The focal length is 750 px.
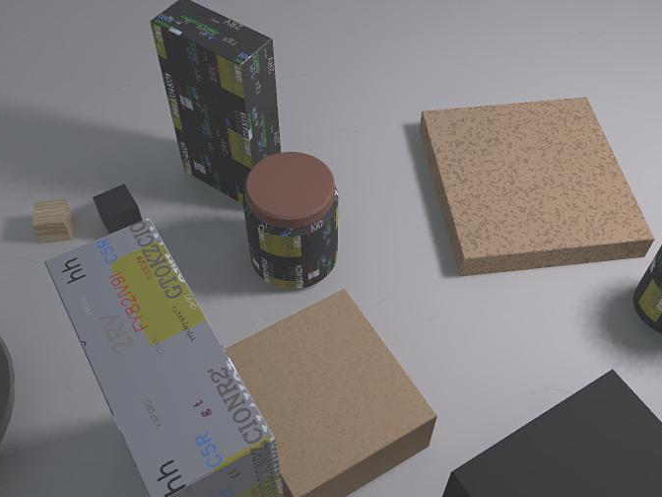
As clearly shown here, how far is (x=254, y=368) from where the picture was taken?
0.563 meters

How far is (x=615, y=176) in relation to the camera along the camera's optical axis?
28.26 inches

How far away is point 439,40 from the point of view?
34.72 inches

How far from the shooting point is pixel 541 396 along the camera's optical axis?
61.3 cm

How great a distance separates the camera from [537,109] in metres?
0.772

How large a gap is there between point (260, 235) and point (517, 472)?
0.269 meters

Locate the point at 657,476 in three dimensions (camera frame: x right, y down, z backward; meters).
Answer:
(0.222, 0.155, -0.509)

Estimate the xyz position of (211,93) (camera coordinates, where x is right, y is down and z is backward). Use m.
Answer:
(-0.100, -0.130, -0.631)

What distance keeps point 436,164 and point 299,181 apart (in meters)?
0.173

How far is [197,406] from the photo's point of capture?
1.176ft

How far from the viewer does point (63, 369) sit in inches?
24.70

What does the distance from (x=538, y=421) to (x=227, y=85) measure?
1.157 ft

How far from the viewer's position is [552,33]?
89.1cm

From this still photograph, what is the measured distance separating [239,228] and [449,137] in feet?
0.743

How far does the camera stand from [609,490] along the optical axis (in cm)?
50.3

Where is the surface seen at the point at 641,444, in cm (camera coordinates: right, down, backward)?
(21.7, 13.6, -52.2)
